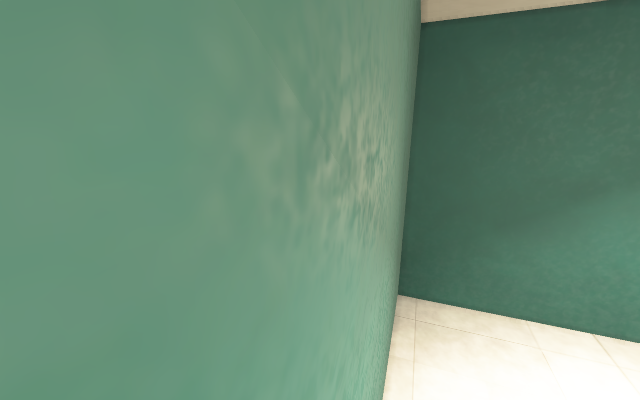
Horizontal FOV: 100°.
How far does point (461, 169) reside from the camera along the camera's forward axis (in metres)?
2.433

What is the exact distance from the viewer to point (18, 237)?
6.4 cm

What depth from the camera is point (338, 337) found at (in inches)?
15.59

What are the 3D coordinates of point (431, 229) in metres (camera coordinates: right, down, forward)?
(1.112, 0.294, 2.673)

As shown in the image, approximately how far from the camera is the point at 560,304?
2.454 metres

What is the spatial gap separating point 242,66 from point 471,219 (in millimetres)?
2809

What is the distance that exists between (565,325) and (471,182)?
1.604 m

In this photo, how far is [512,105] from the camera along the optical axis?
2.177 m

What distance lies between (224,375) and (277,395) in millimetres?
91

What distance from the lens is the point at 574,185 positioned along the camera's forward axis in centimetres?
217.9

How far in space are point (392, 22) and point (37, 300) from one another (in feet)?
2.475

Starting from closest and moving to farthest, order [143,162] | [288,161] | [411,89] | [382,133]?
[143,162] → [288,161] → [382,133] → [411,89]

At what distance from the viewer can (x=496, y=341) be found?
235.8 centimetres

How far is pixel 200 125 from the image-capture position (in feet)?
0.371

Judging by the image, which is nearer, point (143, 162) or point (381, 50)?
point (143, 162)

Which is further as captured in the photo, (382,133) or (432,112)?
(432,112)

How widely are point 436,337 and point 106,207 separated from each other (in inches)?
112.49

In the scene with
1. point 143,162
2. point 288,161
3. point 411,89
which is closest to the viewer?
point 143,162

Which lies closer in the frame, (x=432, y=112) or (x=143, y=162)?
(x=143, y=162)

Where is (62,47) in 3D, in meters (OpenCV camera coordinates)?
(-0.066, -0.039, 0.068)

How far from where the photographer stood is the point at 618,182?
207.9 cm

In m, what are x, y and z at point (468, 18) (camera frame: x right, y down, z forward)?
(1.177, -1.438, 2.123)

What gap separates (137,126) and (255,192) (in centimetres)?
7.5
